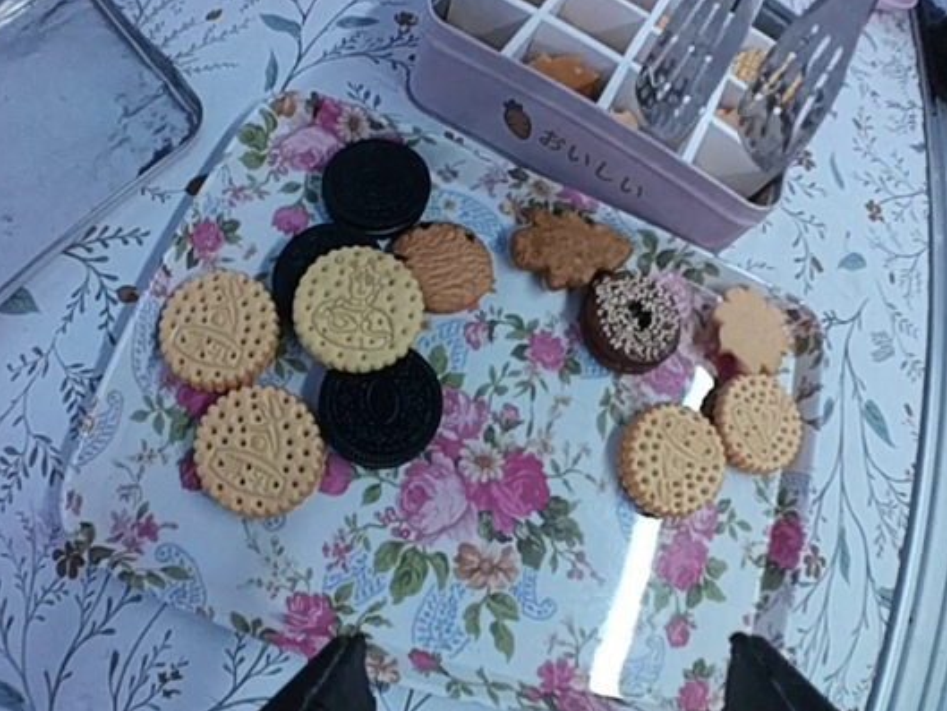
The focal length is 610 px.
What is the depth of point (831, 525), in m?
0.280
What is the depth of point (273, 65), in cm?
25.6
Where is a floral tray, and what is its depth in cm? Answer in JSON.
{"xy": [564, 604], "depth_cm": 22.6}
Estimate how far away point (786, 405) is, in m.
0.273
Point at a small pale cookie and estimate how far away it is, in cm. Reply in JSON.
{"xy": [219, 326], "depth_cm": 20.3}
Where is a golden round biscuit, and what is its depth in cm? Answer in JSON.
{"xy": [358, 303], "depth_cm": 21.2}
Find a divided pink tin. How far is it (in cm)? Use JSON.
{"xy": [466, 79], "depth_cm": 24.5}
